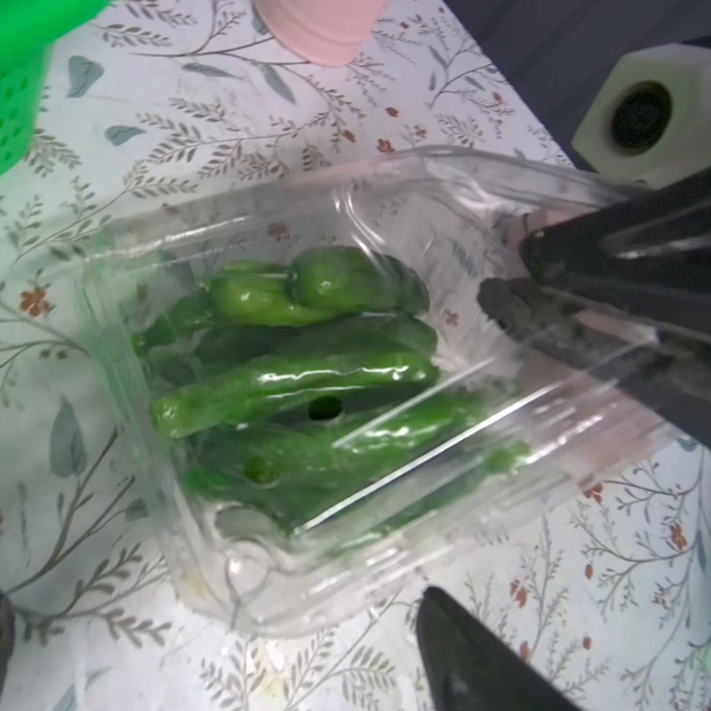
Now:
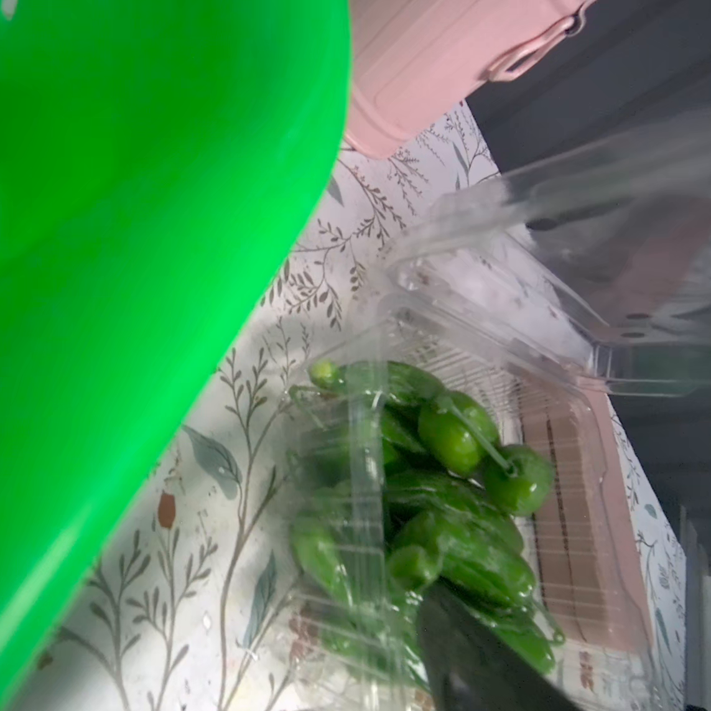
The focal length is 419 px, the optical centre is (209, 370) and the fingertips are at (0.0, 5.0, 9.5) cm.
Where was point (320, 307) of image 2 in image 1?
[270, 176]
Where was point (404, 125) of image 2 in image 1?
[345, 29]
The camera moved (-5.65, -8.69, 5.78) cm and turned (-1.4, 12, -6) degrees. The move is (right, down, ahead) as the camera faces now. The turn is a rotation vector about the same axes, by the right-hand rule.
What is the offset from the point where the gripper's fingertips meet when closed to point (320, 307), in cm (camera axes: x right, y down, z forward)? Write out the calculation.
In image 1: (270, 176)
Lens distortion: small, but non-square pixels can throw off triangulation
Depth ≈ 19.7 cm
Right of the camera ≈ 5.2 cm
Down from the camera ≈ -2.8 cm
Offset = (right, down, depth) - fingertips = (5.2, -2.8, 19.7) - (0.0, 5.0, 9.5) = (5.2, -7.8, 10.2) cm
Would the fingertips close on that exact spot? no
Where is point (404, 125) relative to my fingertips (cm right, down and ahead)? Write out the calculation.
In image 1: (345, 29)
Lens distortion: small
With the camera's turn undone = (345, 29) rotated by (1.4, -12, 6) degrees = (288, 41)
Disparity in x = 288 - 404 = -116 px
Pixels from centre = 288 - 209 = 79 px
Depth = (focal length * move right - pixels from centre * move ahead) / disparity = (419 * (-5.65) - 79 * 5.78) / (-116) = (-2367.35 - 456.62) / (-116) = -2823.97 / (-116) = 24.3 cm
Right of the camera ≈ 11.4 cm
Down from the camera ≈ -13.3 cm
Offset = (right, down, depth) - fingertips = (11.4, -13.3, 24.3) - (0.0, 5.0, 9.5) = (11.4, -18.3, 14.8) cm
Would the fingertips close on that exact spot? no
